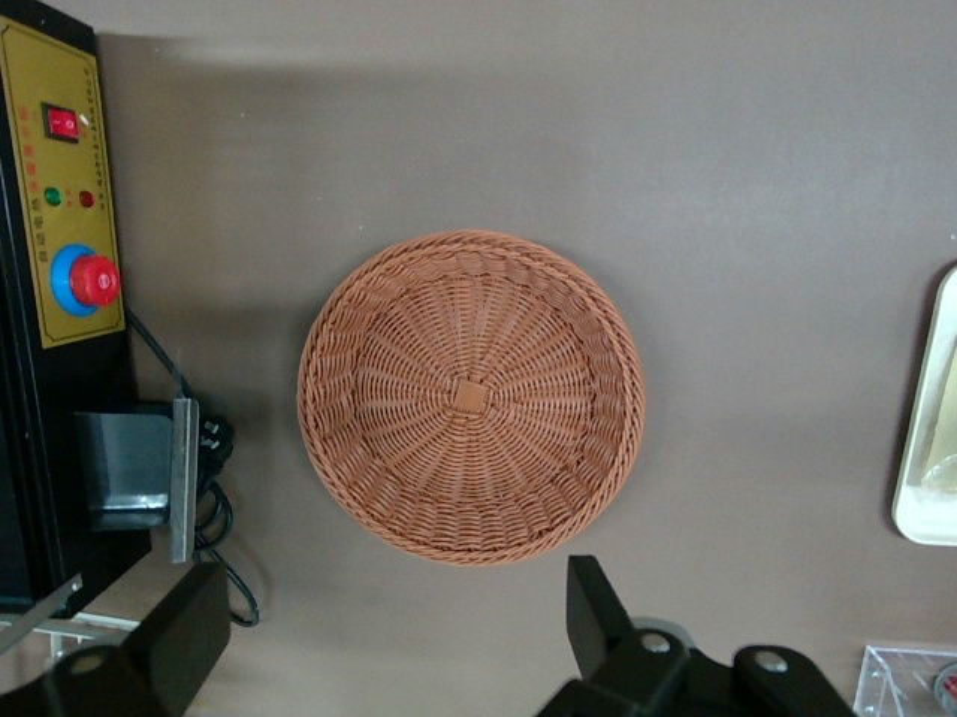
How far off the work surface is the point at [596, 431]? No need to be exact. 24mm
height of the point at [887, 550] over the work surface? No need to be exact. 0mm
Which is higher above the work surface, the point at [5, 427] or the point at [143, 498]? The point at [5, 427]
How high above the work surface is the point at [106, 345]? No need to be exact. 40mm
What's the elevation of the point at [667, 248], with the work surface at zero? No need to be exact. 0mm
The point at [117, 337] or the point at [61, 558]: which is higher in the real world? The point at [61, 558]
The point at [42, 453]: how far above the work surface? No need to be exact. 124mm
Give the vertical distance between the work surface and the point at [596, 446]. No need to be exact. 29mm
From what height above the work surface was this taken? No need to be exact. 524mm
